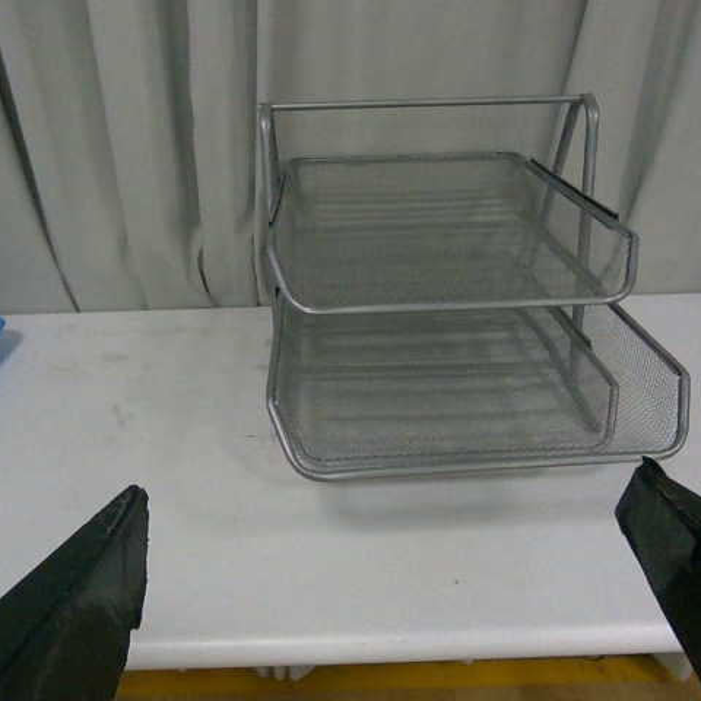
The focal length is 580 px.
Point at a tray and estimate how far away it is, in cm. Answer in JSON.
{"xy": [447, 390], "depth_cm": 57.9}
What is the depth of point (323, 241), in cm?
71.0
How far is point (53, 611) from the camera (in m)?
0.070
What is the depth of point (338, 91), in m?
0.613
